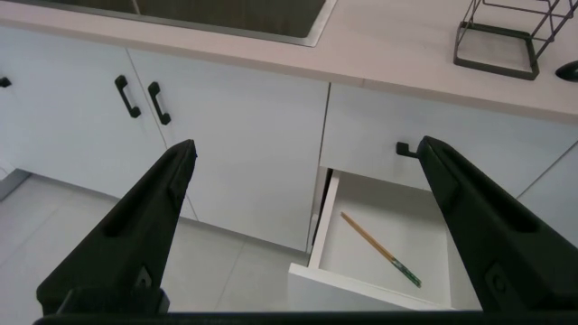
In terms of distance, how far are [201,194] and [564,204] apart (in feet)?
2.670

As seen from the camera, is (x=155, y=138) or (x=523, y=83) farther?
(x=155, y=138)

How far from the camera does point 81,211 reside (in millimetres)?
1139

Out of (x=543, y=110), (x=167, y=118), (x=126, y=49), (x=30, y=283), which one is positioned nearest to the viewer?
(x=543, y=110)

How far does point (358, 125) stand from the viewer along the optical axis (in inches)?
20.46

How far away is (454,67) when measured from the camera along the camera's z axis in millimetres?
461

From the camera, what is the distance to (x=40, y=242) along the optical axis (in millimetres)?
1067

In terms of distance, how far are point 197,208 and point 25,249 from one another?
2.321 feet

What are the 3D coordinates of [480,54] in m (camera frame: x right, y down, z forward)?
(0.321, -0.185, 0.480)

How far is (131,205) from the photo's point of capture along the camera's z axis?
0.088 meters

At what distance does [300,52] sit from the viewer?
1.588 ft

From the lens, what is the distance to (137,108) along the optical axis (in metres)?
0.652

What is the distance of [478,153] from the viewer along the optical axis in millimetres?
491

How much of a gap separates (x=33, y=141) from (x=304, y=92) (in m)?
0.941

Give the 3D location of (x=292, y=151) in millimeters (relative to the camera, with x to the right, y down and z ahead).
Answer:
(10, -30, 612)

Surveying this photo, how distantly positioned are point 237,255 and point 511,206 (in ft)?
3.338

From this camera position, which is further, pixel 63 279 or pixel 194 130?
pixel 194 130

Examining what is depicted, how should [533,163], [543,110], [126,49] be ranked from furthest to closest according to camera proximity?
[126,49] > [533,163] > [543,110]

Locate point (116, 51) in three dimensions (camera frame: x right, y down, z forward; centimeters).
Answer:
(-32.5, -21.7, 55.2)

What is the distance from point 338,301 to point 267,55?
1.435ft

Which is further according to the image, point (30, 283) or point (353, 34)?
point (30, 283)

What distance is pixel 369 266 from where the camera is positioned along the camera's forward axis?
0.665 m

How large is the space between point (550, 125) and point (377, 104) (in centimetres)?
24.5
